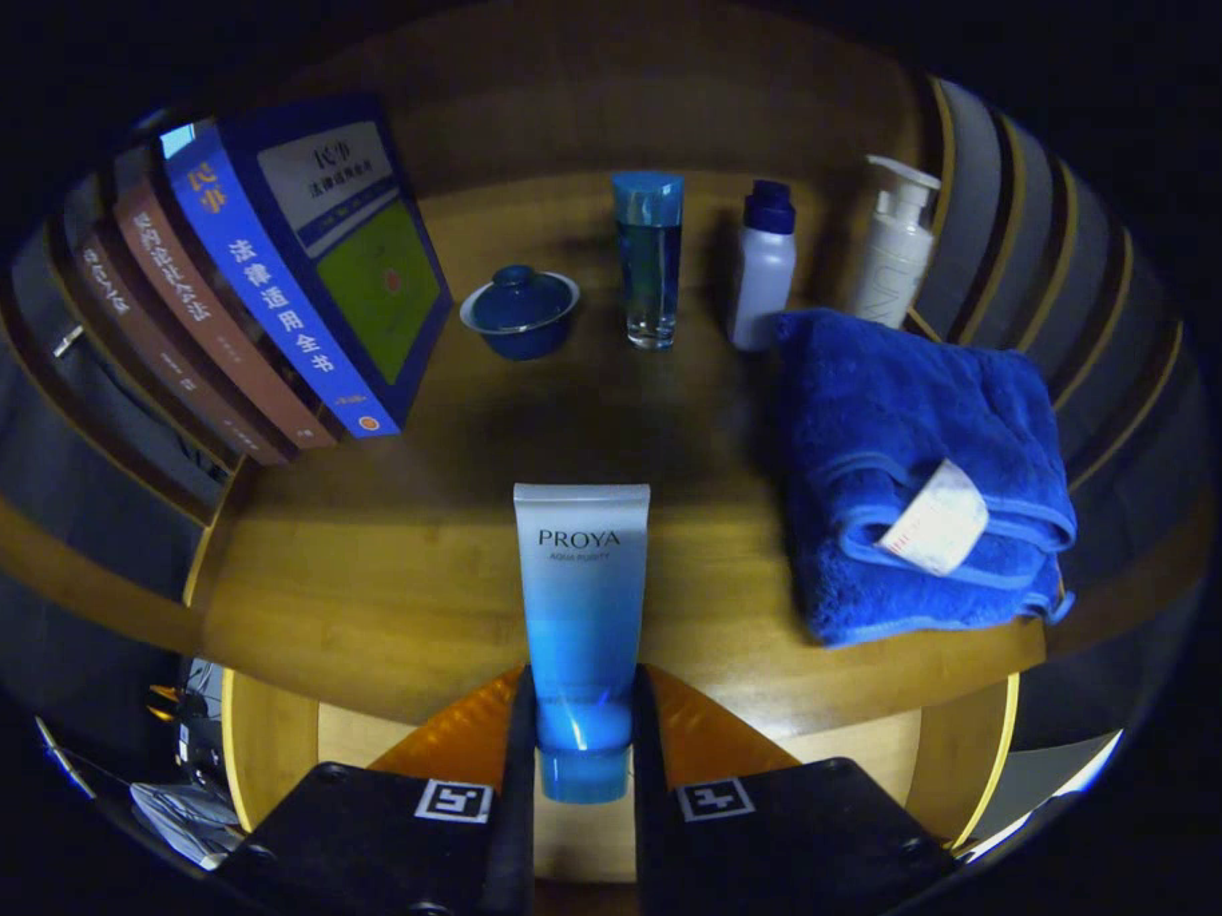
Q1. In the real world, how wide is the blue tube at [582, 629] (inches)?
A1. It measures about 1.2 in.

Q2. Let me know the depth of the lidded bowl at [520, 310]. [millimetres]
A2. Close to 235 mm.

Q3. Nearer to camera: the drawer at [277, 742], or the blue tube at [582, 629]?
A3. Going with the blue tube.

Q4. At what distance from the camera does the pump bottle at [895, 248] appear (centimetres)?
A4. The depth is 16.5 cm.

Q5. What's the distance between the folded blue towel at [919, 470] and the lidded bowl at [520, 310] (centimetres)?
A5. approx 22.7 cm

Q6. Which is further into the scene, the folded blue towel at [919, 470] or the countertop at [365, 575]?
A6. The countertop, it's more distant.

